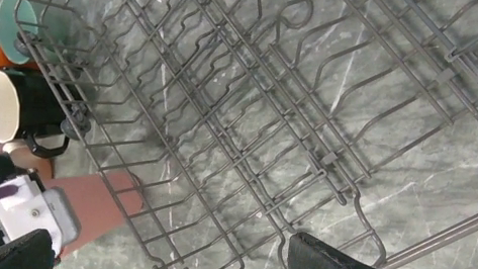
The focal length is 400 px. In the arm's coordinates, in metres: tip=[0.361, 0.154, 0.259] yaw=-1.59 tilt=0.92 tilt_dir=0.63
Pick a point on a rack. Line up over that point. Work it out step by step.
Rack: at (262, 84)
Going straight down, the gripper lands at: (358, 167)
Error right in the image ~ -0.095 m
Error up in the image ~ 0.072 m
Image right, in the arm's axes = (cos(yaw), sin(yaw)) = (cos(-1.59), sin(-1.59)) = (-0.019, -1.000)
Image up, in the arm's axes = (-sin(yaw), cos(yaw)) = (1.000, -0.019)
Move = error right * image right + error up * image up = -0.095 * (-0.019, -1.000) + 0.072 * (1.000, -0.019) = (0.074, 0.094) m
Target = tip + move = (0.361, 0.154) + (0.074, 0.094) = (0.435, 0.248) m
Length of the move = sqrt(0.074**2 + 0.094**2) = 0.120 m
Lined up before the move (within 0.02 m)? 0.120 >= 0.02, so no
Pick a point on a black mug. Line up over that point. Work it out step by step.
Black mug: at (19, 104)
Going straight down, the gripper lands at: (358, 167)
Error right in the image ~ -0.335 m
Error up in the image ~ 0.054 m
Image right, in the arm's axes = (cos(yaw), sin(yaw)) = (cos(-1.59), sin(-1.59)) = (-0.019, -1.000)
Image up, in the arm's axes = (-sin(yaw), cos(yaw)) = (1.000, -0.019)
Move = error right * image right + error up * image up = -0.335 * (-0.019, -1.000) + 0.054 * (1.000, -0.019) = (0.060, 0.334) m
Target = tip + move = (0.361, 0.154) + (0.060, 0.334) = (0.421, 0.488) m
Length of the move = sqrt(0.060**2 + 0.334**2) = 0.339 m
Lined up before the move (within 0.02 m)? 0.339 >= 0.02, so no
